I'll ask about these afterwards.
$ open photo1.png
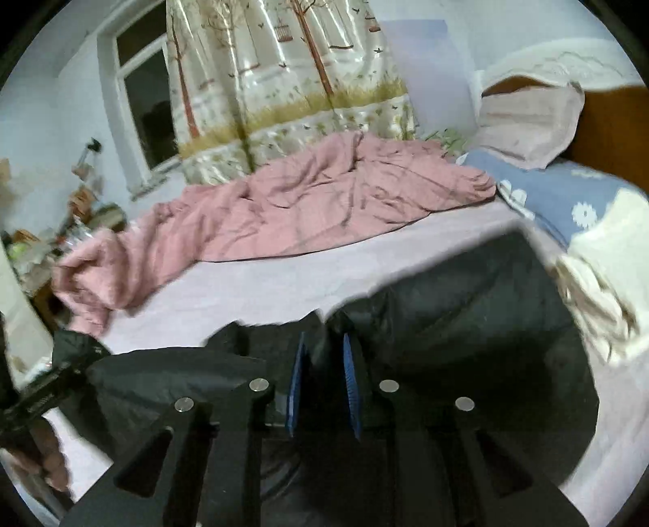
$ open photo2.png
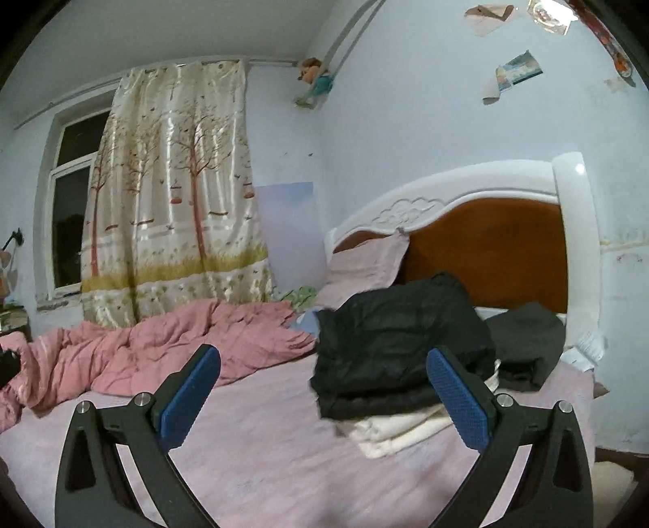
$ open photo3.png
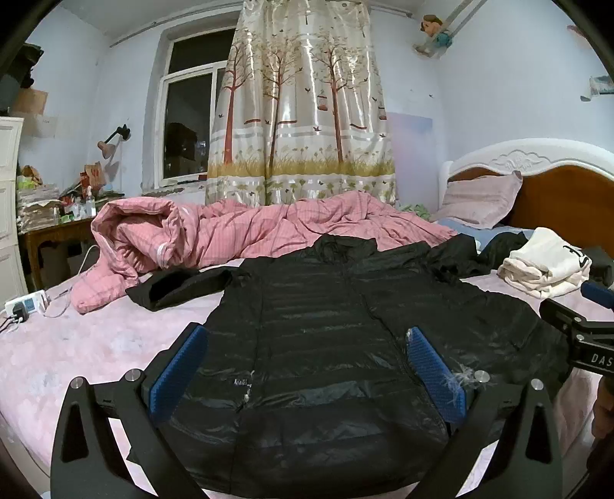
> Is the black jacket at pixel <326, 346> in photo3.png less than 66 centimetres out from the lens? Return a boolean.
true
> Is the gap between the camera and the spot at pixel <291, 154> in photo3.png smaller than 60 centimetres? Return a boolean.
false
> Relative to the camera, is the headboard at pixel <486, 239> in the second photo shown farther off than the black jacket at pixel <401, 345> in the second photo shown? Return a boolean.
true
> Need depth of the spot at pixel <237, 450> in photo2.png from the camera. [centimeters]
roughly 34.8 centimetres
